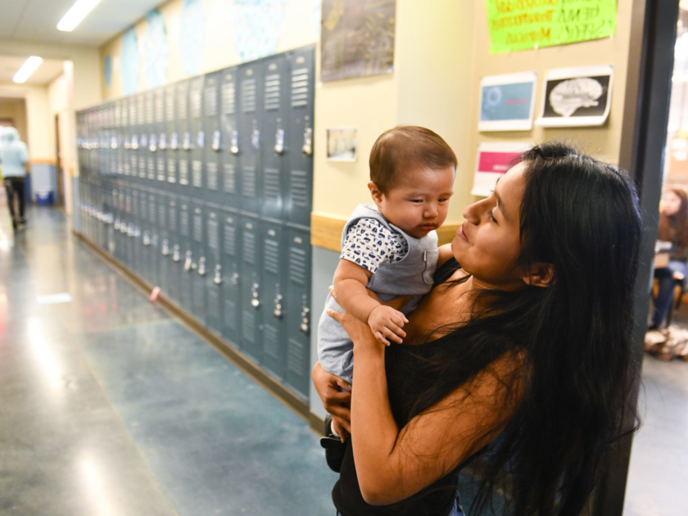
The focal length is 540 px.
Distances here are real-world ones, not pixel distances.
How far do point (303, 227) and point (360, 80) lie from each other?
2.93ft

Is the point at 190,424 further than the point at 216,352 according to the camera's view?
No

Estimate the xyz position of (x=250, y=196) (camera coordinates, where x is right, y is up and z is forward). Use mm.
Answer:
(-610, 403, 3520)

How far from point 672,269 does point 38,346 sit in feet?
16.3

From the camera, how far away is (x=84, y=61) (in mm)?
7718

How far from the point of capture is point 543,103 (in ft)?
6.38

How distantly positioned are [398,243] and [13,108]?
1828cm

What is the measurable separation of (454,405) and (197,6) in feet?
14.1

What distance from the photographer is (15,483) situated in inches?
91.8

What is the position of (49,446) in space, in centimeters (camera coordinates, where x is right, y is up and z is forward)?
(-143, -91, 263)

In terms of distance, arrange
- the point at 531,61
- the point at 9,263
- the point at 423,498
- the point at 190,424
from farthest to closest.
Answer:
the point at 9,263, the point at 190,424, the point at 531,61, the point at 423,498

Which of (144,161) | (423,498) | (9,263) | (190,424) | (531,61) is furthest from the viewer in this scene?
(9,263)

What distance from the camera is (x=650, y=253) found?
1.79 meters

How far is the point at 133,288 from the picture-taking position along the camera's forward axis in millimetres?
5762

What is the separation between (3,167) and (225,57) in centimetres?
755

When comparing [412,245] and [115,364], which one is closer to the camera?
[412,245]

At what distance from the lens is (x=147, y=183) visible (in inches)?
219

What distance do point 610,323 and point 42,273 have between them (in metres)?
6.59

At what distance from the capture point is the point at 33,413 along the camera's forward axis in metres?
2.96

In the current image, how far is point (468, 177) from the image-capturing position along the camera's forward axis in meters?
2.30

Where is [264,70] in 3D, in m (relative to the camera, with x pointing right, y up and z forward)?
(-0.47, 1.12, 3.23)

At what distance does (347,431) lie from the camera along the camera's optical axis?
1219mm

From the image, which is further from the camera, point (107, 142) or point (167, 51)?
point (107, 142)
